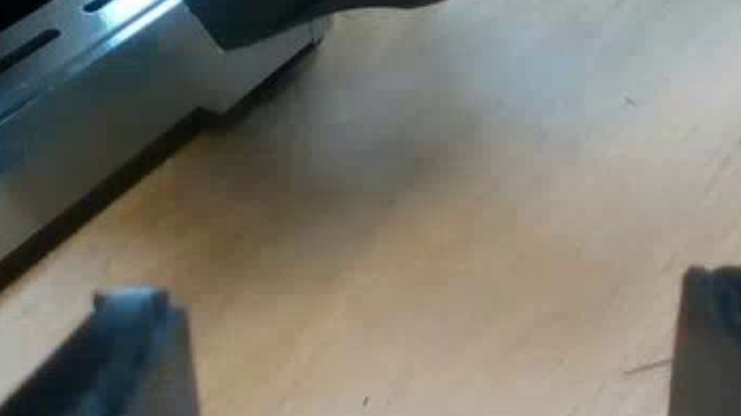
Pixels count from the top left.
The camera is 0.30 m above the table.
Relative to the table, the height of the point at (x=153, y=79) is 0.05 m.
